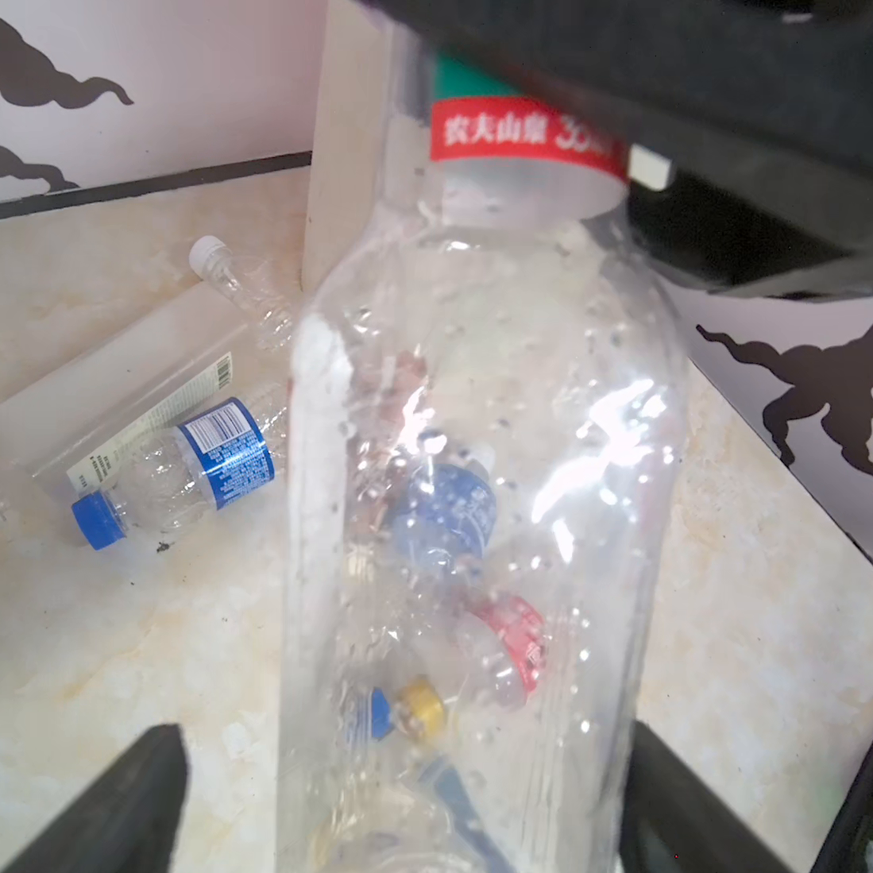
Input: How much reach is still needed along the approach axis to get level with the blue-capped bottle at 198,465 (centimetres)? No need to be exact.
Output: Around 22 centimetres to go.
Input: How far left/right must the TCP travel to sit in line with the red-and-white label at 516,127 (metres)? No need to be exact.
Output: About 0.02 metres to the right.
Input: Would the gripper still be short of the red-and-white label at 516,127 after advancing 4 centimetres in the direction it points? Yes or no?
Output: no
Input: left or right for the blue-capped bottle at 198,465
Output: Left, that's it.
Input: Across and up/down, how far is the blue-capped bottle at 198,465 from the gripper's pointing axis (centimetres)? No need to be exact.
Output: You'd move 11 centimetres to the left and 6 centimetres down.
